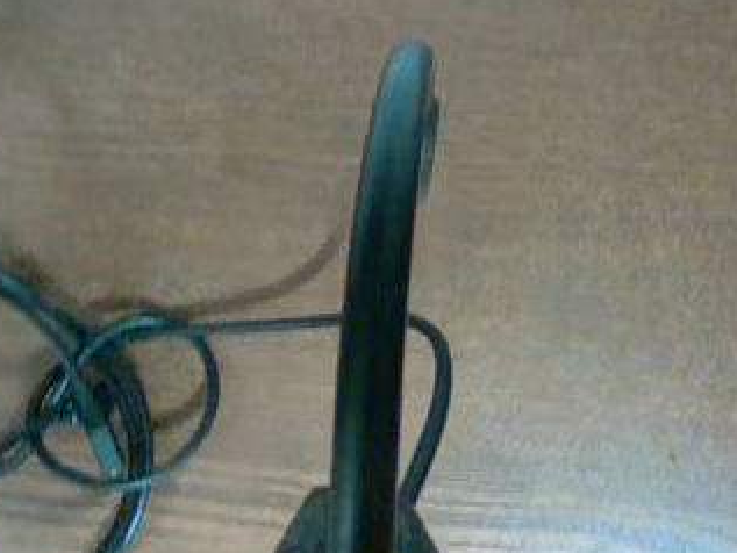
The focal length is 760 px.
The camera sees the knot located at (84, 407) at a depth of 13.8 in.
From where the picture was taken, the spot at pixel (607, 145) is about 14.1 in away.
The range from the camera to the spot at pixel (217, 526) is 13.9 in.
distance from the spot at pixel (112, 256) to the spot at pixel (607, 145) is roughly 9.6 in
